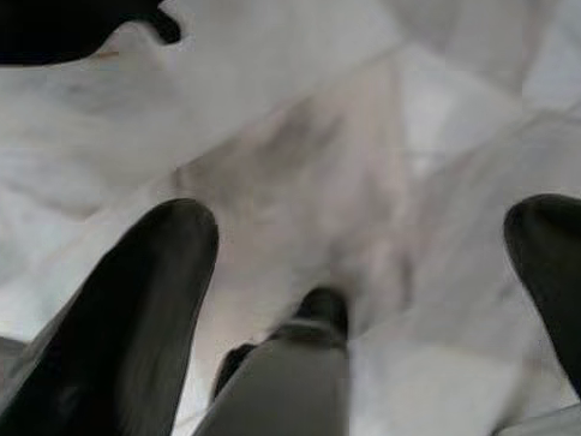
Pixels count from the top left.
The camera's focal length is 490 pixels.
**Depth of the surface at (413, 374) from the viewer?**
Approximately 58.6 cm.

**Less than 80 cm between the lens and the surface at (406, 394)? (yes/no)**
Yes.

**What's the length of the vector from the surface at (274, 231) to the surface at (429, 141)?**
Approximately 21.8 cm.

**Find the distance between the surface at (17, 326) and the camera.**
Approximately 65.8 cm.

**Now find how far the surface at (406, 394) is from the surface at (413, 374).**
Approximately 2.6 cm.

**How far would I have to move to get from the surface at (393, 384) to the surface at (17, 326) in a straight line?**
Approximately 50.1 cm.

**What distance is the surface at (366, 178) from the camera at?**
Approximately 58.7 cm.

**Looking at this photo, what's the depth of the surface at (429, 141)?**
Approximately 57.5 cm.

